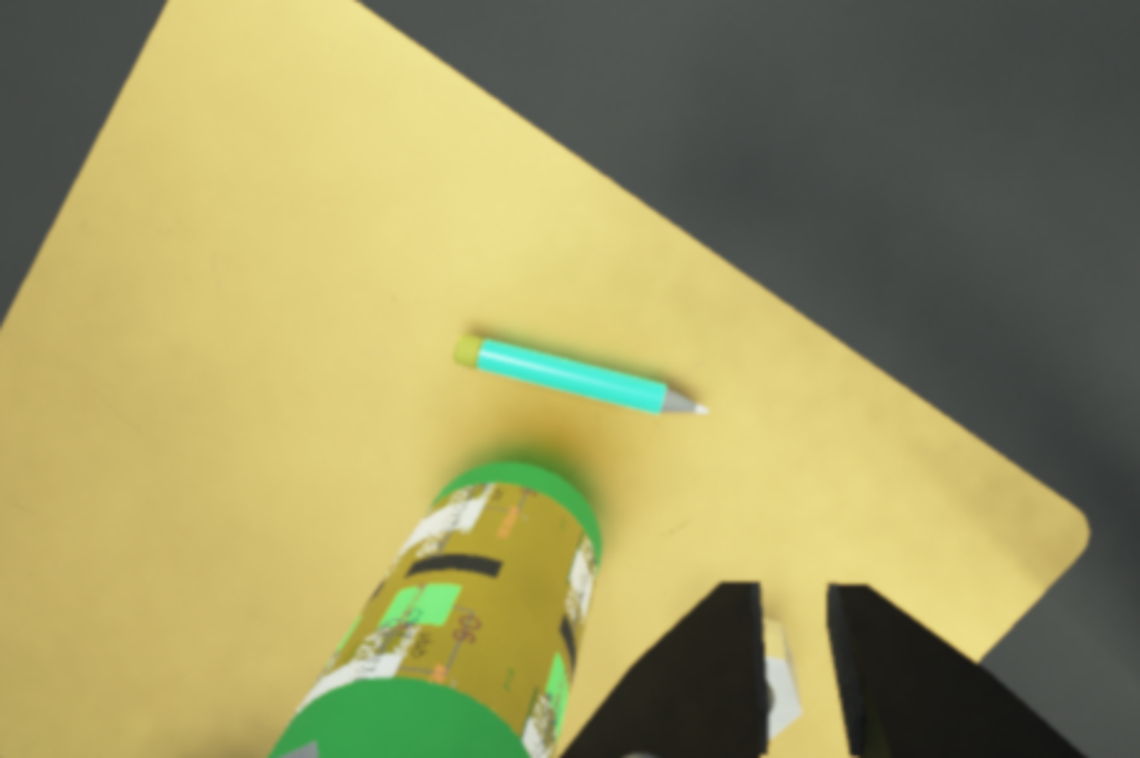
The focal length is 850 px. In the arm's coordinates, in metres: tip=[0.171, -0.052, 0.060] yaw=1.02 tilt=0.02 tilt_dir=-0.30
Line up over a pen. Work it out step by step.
Pen: at (572, 377)
Where the gripper would land: (754, 298)
Error right in the image ~ -0.060 m
Error up in the image ~ -0.025 m
Image right, in the arm's axes = (cos(yaw), sin(yaw)) = (cos(1.02), sin(1.02)) = (0.523, 0.852)
Image up, in the arm's axes = (-sin(yaw), cos(yaw)) = (-0.852, 0.523)
Move = error right * image right + error up * image up = -0.060 * (0.523, 0.852) + (-0.025) * (-0.852, 0.523) = (-0.010, -0.064) m
Target = tip + move = (0.171, -0.052) + (-0.010, -0.064) = (0.161, -0.116) m
Length of the move = sqrt((-0.010)**2 + (-0.064)**2) = 0.065 m
Lined up before moving (within 0.02 m)? 0.065 >= 0.02, so no
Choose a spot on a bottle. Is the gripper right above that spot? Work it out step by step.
Bottle: at (462, 637)
Where the gripper would land: (754, 298)
Error right in the image ~ -0.074 m
Error up in the image ~ -0.062 m
Image right, in the arm's axes = (cos(yaw), sin(yaw)) = (cos(1.02), sin(1.02)) = (0.523, 0.852)
Image up, in the arm's axes = (-sin(yaw), cos(yaw)) = (-0.852, 0.523)
Move = error right * image right + error up * image up = -0.074 * (0.523, 0.852) + (-0.062) * (-0.852, 0.523) = (0.014, -0.095) m
Target = tip + move = (0.171, -0.052) + (0.014, -0.095) = (0.185, -0.147) m
Length of the move = sqrt(0.014**2 + (-0.095)**2) = 0.096 m
Lined up (within 0.02 m)? 0.096 >= 0.02, so no
